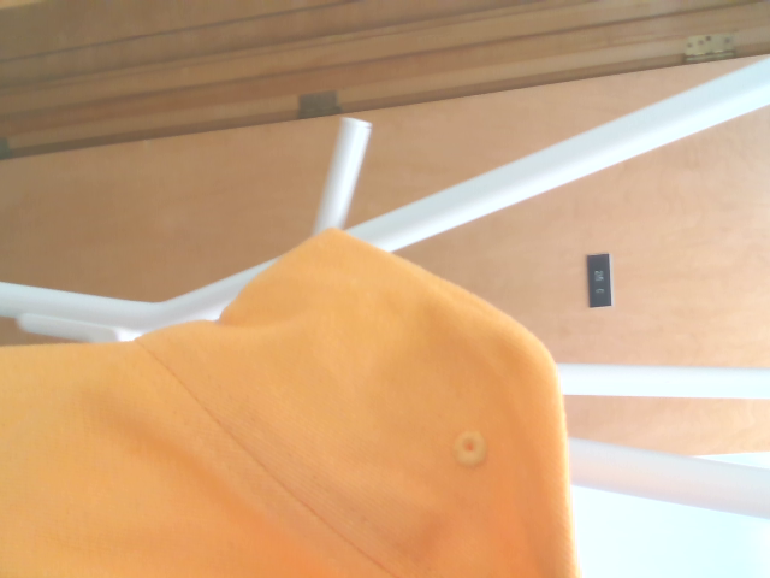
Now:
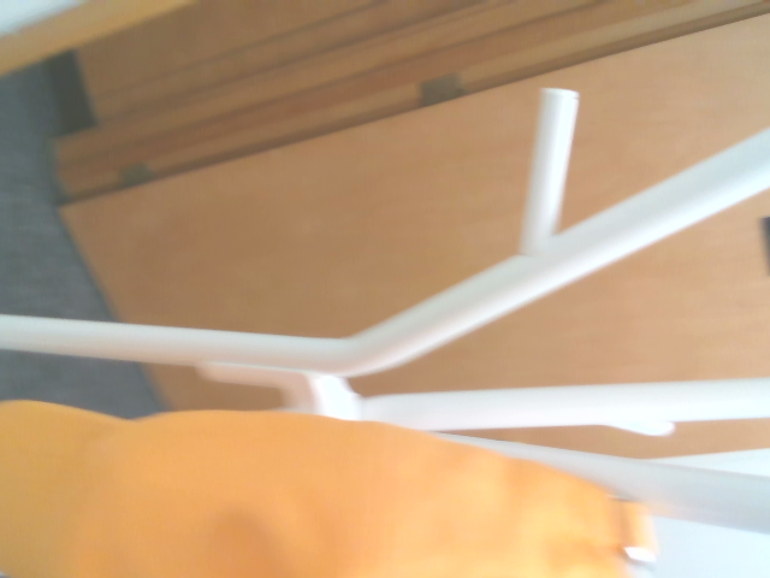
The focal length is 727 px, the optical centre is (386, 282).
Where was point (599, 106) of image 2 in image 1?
[461, 140]
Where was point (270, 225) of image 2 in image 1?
[135, 216]
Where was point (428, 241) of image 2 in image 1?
[294, 248]
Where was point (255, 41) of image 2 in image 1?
[138, 31]
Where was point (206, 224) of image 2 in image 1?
[67, 208]
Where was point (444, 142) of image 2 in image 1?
[317, 155]
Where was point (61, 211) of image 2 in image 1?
out of view
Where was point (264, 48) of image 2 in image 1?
[146, 39]
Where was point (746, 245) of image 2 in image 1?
[576, 279]
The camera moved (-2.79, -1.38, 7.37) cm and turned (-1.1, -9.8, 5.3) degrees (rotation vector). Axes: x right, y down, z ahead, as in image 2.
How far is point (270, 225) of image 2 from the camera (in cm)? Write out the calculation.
Match in image 1: (135, 216)
Lens distortion: small
Corrected for the turn = (135, 216) rotated by (1.1, 9.8, -5.3) degrees = (262, 222)
Disparity in x = 262 − 270 = -8 px, too small to triangulate
Depth by eye ≈ 191.5 cm
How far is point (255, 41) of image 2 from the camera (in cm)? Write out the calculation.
Match in image 1: (138, 31)
Lens distortion: small
Corrected for the turn = (138, 31) rotated by (1.1, 9.8, -5.3) degrees = (248, 44)
Disparity in x = 248 − 255 = -7 px, too small to triangulate
Depth by eye ≈ 187.8 cm
